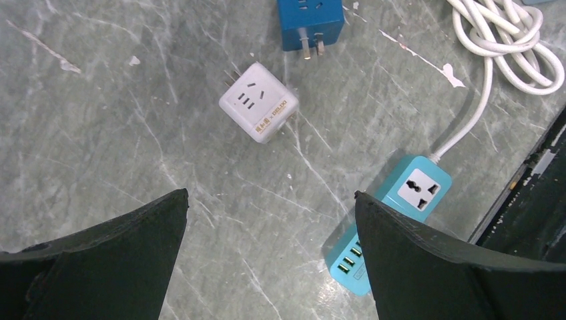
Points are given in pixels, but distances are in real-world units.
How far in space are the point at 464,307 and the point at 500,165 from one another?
33.6 centimetres

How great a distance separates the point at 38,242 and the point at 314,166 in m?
0.341

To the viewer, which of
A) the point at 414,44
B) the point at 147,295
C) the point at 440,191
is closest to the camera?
the point at 147,295

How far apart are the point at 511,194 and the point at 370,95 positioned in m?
0.197

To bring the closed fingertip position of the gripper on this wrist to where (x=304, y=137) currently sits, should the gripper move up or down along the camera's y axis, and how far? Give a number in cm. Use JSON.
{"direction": "up", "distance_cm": 4.6}

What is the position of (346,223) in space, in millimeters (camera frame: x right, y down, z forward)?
(73, 71, 330)

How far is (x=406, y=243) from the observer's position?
87 mm

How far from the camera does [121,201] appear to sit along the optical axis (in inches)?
13.23

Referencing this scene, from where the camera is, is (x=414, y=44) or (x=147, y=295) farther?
(x=414, y=44)

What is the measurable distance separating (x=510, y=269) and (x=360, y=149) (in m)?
0.284

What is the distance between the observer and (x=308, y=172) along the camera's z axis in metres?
0.329

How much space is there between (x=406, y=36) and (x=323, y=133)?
0.468ft

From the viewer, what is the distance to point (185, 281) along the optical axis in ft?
1.107

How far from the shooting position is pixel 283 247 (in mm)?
333

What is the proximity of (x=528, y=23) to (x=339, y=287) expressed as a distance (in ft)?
1.108

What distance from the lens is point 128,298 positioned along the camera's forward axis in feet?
0.304

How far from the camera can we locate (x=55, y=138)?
336 millimetres

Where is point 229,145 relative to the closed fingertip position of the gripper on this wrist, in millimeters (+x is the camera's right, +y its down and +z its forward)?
(-54, -37, 181)

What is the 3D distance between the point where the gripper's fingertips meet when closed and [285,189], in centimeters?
18.2

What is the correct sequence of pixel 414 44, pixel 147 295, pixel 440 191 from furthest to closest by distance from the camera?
pixel 414 44 → pixel 440 191 → pixel 147 295

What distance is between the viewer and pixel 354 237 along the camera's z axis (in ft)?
0.985

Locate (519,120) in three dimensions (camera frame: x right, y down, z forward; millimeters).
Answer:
(267, -47, 320)

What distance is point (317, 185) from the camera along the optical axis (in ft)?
1.079

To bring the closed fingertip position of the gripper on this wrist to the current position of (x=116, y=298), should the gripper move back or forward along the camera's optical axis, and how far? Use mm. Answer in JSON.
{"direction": "back", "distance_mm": 63}

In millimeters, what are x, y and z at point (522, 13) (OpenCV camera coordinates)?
(237, -146, 281)

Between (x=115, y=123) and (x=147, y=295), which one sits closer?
(x=147, y=295)
